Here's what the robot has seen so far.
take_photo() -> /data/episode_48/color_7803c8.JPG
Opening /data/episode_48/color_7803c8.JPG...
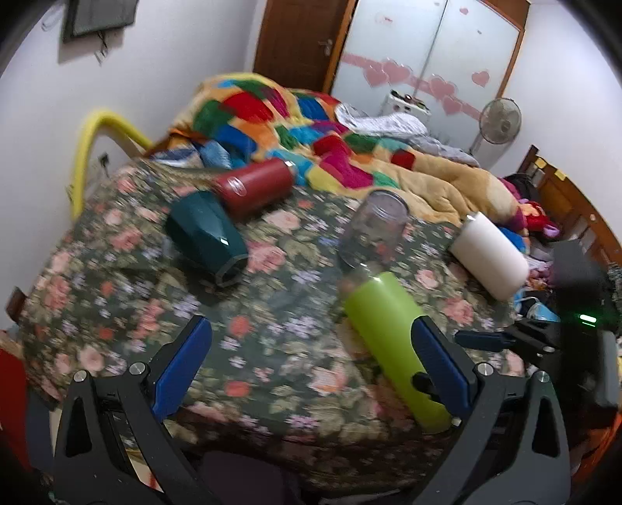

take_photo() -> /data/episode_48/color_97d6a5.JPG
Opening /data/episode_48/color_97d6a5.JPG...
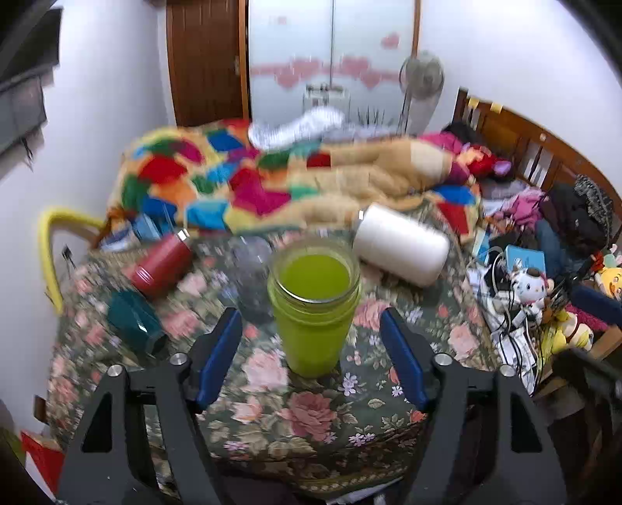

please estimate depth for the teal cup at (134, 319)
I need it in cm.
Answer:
Roughly 22.9 centimeters
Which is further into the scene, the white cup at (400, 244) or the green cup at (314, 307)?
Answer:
The white cup
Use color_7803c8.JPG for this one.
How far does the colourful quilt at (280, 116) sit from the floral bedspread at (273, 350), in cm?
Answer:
Roughly 73.4 centimeters
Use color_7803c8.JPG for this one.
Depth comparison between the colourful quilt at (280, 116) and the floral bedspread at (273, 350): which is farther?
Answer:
The colourful quilt
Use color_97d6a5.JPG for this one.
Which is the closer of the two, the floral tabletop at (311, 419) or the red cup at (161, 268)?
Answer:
The floral tabletop
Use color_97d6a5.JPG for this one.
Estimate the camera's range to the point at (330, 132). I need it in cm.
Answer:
Roughly 79.7 centimeters
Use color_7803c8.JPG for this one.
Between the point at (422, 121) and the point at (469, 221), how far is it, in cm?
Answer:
Roughly 163.7 centimeters
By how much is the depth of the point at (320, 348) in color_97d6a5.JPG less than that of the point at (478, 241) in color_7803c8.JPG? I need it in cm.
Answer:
11.6 centimeters
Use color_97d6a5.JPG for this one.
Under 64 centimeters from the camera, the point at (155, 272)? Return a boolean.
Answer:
True
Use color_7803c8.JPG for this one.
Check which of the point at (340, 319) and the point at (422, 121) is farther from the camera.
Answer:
The point at (422, 121)
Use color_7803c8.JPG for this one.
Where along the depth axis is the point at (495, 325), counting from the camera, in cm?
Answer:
Roughly 26.8 centimeters
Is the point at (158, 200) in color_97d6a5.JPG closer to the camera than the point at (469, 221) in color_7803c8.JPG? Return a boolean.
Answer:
False
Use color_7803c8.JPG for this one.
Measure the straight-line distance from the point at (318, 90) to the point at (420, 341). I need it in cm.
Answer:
Roughly 279.3 centimeters
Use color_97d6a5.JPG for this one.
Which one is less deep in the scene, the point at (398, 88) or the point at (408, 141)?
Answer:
The point at (408, 141)
